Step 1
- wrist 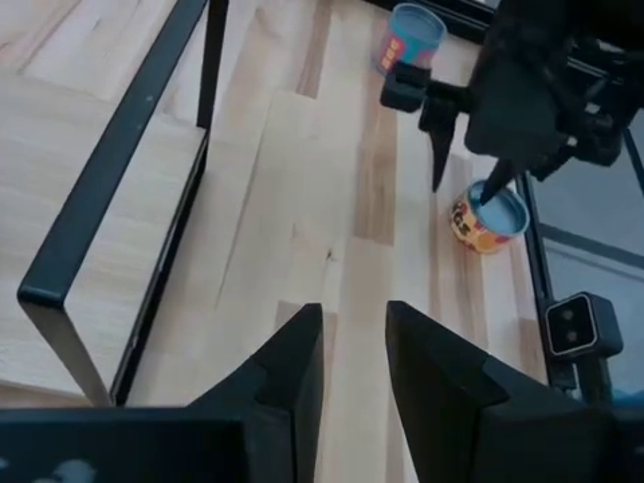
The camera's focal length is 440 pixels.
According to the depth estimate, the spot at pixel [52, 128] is 28.5cm from the camera.
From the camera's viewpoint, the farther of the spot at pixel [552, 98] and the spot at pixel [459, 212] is the spot at pixel [459, 212].
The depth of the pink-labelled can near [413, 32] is 47.9cm.
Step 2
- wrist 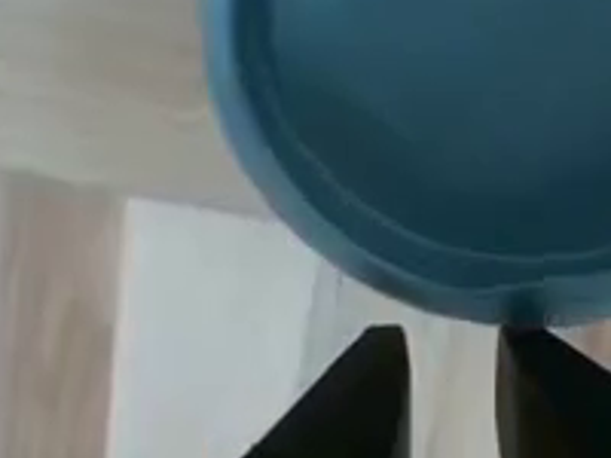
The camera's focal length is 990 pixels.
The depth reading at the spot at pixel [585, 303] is 11.3cm.
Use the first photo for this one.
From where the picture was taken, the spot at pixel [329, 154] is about 41.2cm away.
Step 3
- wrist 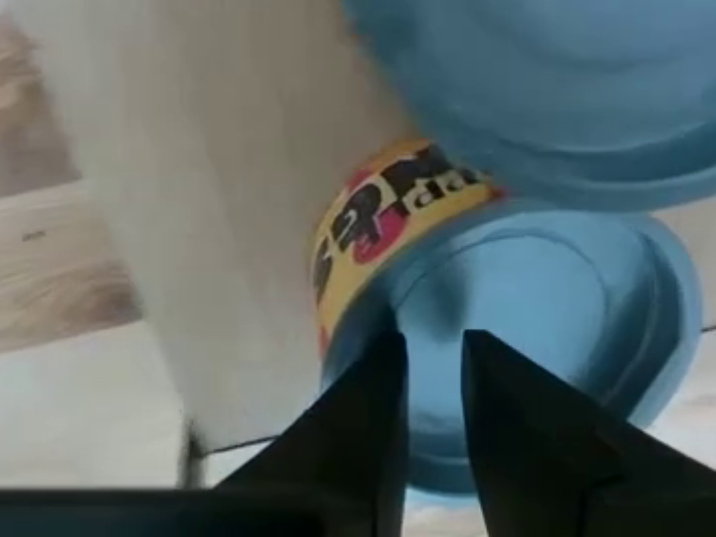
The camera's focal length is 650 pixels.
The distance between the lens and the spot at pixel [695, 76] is 10.3cm.
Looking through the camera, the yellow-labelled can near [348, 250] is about 11.2cm away.
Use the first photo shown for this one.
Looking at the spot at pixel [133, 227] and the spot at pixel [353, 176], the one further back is the spot at pixel [353, 176].
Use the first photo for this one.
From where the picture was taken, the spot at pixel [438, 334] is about 8.5cm away.
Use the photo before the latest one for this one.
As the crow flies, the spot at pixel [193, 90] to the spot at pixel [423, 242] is 5.5cm.
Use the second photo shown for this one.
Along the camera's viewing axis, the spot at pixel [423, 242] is 11.8cm out.
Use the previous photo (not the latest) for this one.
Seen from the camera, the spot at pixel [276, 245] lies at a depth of 21.8cm.
